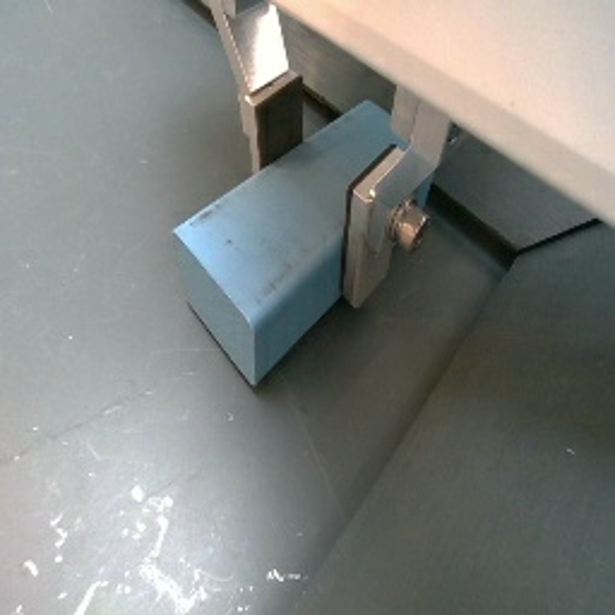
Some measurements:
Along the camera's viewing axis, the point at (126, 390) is 12cm out.
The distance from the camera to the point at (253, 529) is 11cm.
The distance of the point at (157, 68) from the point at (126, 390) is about 15cm.
